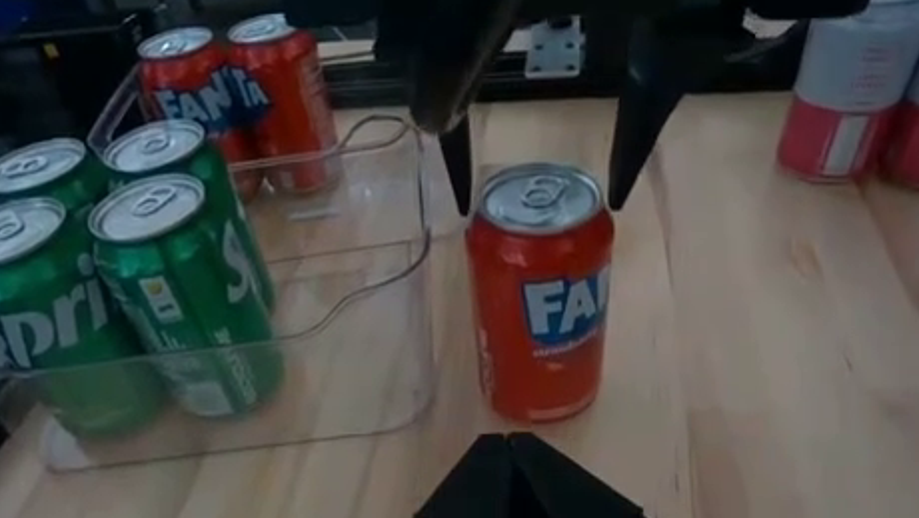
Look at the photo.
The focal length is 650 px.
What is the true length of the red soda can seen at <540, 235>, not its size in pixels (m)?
0.128
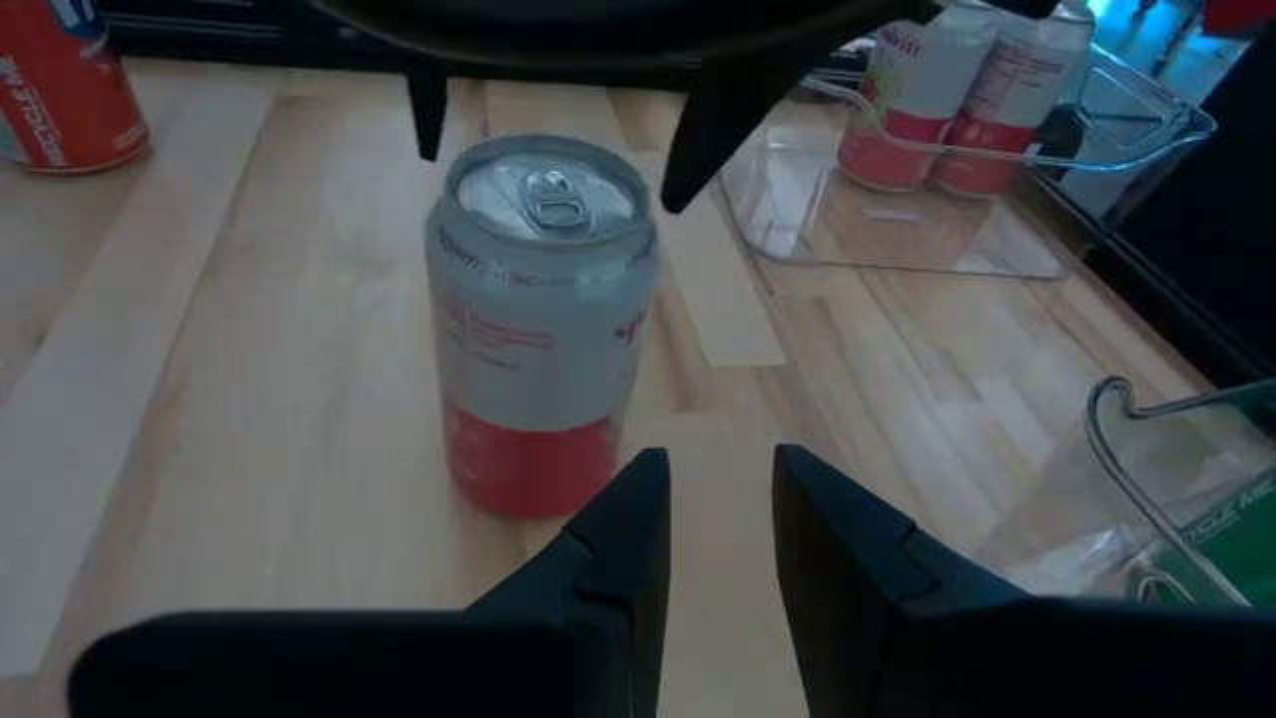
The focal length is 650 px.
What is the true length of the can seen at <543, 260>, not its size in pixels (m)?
0.128
